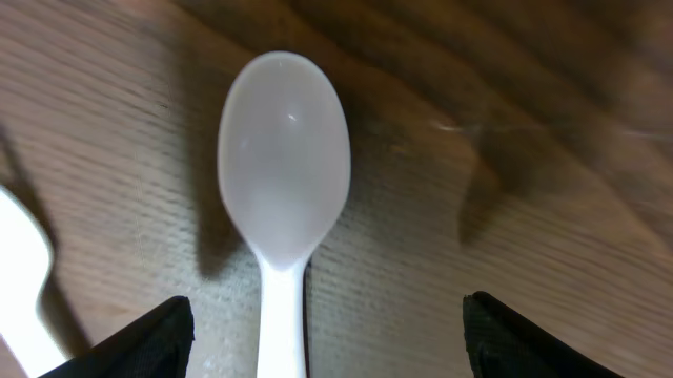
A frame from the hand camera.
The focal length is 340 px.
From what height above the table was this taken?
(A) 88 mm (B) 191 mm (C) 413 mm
A
